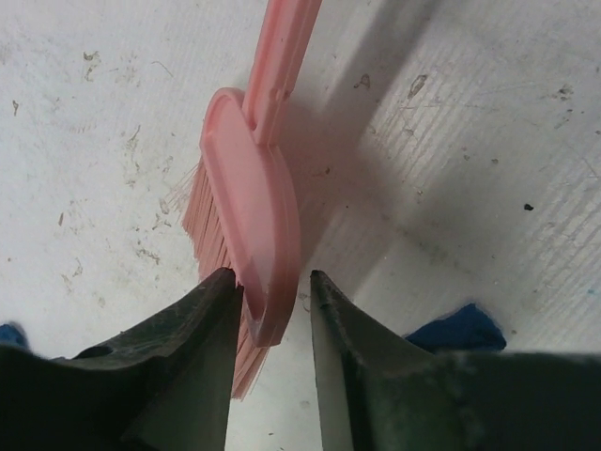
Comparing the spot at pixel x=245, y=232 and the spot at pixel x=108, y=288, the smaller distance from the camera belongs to the spot at pixel x=245, y=232.
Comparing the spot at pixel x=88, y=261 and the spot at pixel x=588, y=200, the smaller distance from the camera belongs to the spot at pixel x=588, y=200.
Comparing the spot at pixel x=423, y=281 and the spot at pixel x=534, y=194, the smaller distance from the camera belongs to the spot at pixel x=534, y=194.
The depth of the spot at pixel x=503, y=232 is 176 millimetres.
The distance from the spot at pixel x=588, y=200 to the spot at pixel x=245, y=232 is 133 millimetres.
